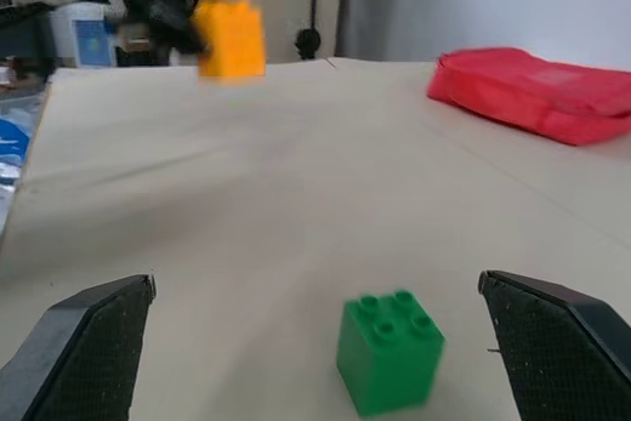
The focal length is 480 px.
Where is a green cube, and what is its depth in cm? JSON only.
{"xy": [392, 345], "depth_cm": 17.4}
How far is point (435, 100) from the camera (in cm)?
62.3
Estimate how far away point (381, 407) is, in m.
0.190
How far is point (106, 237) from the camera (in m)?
0.303
